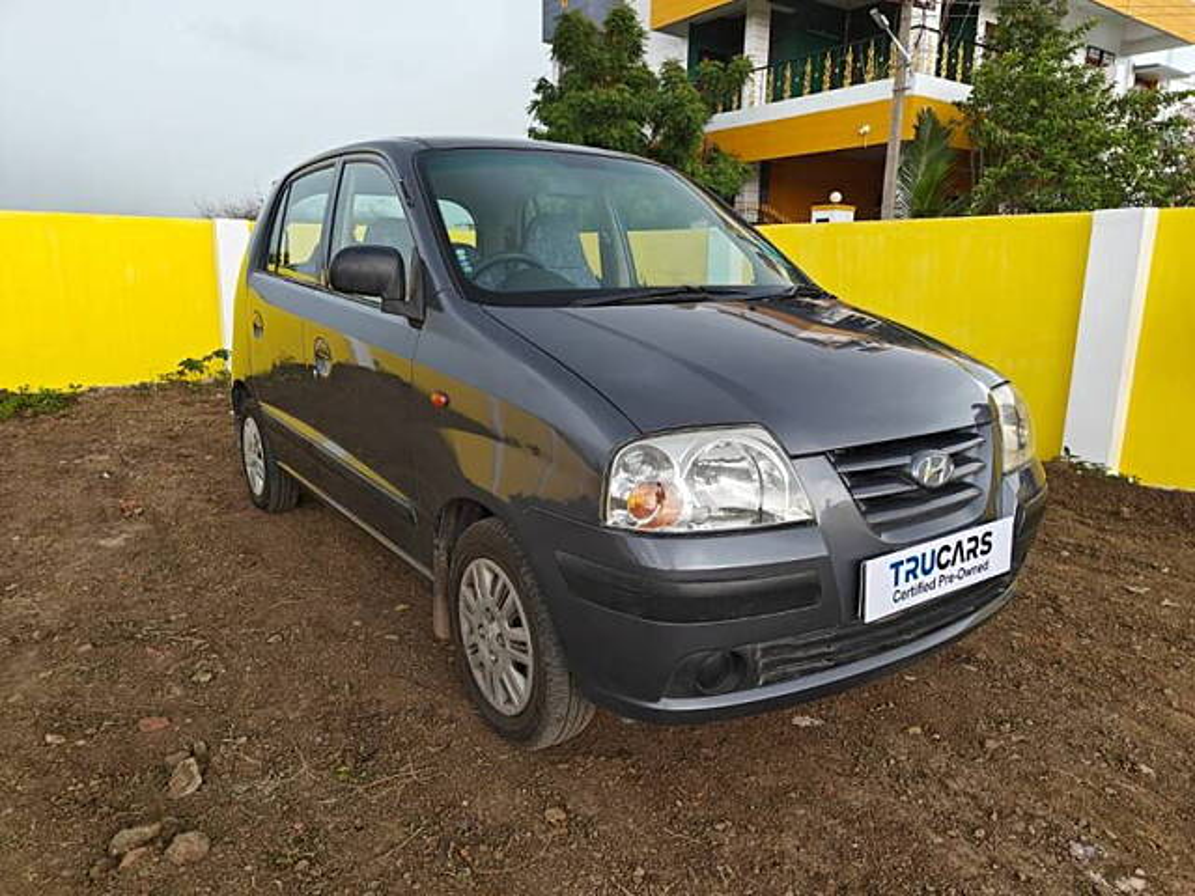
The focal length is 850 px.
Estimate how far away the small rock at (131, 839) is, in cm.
194.2
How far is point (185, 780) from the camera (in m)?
2.164
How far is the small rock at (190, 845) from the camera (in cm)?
191.3
